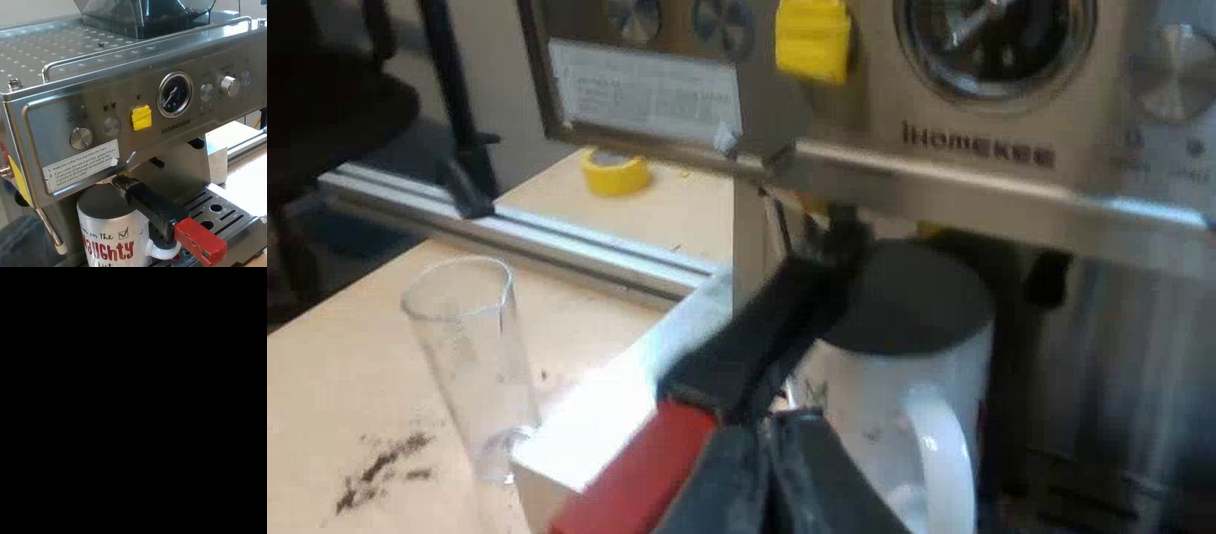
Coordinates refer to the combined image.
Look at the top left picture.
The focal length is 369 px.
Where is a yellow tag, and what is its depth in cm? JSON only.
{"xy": [141, 117], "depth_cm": 33.9}
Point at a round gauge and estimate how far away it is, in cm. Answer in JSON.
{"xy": [175, 93], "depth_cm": 36.2}
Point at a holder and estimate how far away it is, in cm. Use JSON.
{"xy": [157, 207], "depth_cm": 34.2}
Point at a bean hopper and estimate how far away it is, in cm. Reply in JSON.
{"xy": [145, 16], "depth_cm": 38.4}
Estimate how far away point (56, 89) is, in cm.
27.6
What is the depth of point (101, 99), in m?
0.31
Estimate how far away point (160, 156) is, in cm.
52.5
